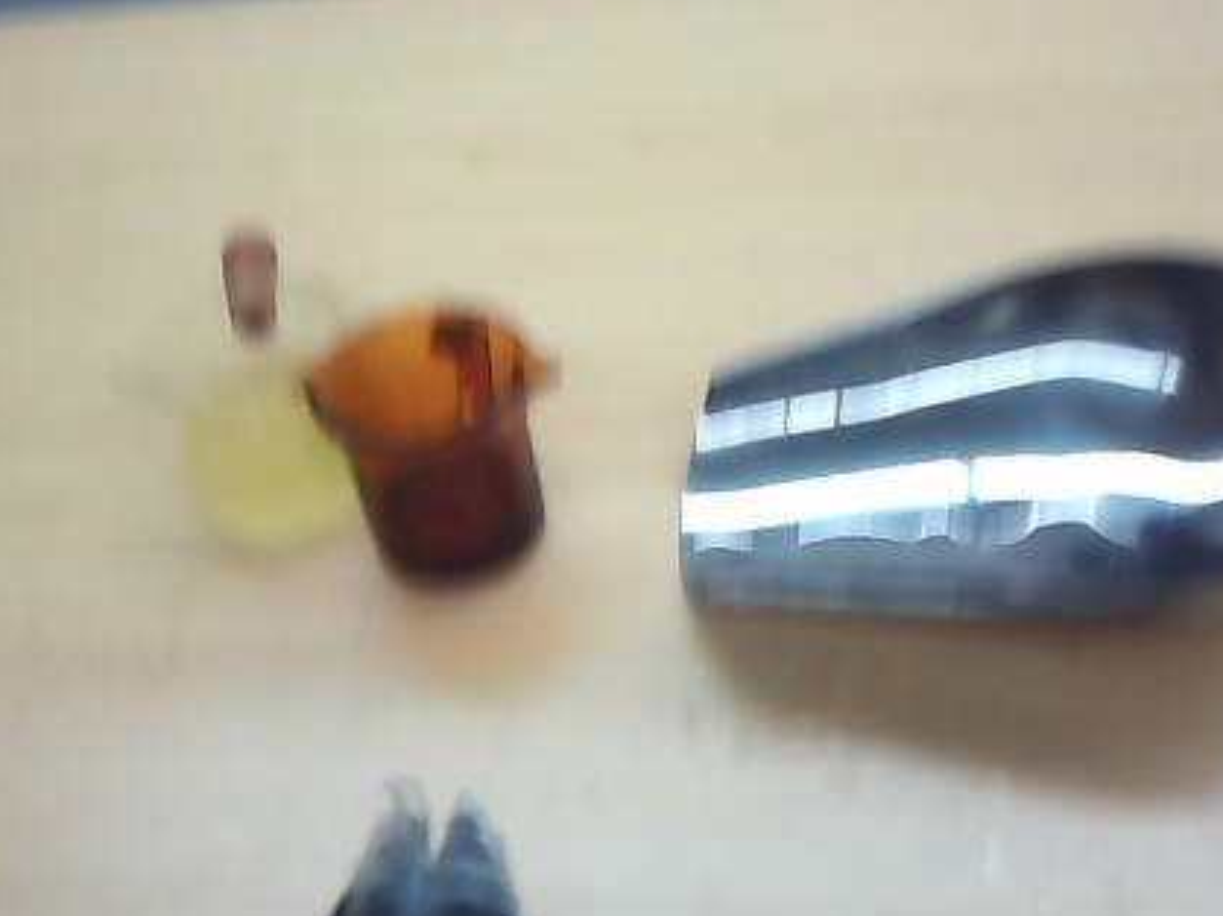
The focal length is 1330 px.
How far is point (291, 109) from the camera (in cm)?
60.5
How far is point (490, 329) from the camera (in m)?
0.367
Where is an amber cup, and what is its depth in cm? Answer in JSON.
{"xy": [419, 390], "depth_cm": 36.0}
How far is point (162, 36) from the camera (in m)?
0.688
